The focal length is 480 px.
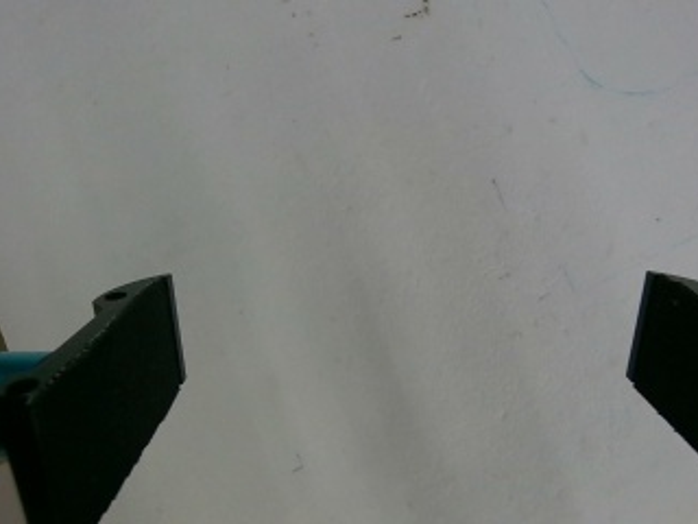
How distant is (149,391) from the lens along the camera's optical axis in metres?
0.087

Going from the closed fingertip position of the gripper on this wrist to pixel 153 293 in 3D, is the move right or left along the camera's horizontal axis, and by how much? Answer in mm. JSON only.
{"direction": "left", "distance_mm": 47}

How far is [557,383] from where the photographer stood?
217 mm

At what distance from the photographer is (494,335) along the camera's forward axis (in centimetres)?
21.8

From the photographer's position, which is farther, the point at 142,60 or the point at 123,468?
the point at 142,60

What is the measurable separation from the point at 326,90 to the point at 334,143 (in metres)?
0.026

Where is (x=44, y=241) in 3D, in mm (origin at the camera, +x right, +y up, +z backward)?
(-140, 10, -218)

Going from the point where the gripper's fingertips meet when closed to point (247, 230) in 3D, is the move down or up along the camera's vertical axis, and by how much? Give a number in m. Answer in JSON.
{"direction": "up", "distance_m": 0.021}

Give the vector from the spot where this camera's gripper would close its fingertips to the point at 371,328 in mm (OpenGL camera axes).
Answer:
(1, -24, -105)

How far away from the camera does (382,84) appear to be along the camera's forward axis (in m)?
0.228

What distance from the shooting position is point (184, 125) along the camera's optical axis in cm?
22.4

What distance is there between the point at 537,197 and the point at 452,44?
0.279 feet

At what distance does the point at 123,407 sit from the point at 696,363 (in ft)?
0.315

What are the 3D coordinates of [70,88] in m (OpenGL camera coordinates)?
(-0.132, 0.082, -0.224)

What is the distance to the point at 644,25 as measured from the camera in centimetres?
23.3

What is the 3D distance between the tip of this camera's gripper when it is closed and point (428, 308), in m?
0.111

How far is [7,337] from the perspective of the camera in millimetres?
214

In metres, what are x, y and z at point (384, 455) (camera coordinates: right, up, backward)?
(0.016, -0.087, -0.213)

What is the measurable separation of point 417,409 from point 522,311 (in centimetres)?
6.6

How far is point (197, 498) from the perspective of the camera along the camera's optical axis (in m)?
0.210

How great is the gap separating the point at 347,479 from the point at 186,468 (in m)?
0.072

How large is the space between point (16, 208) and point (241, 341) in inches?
4.78

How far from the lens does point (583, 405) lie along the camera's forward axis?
0.216m

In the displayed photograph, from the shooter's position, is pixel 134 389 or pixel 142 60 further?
pixel 142 60
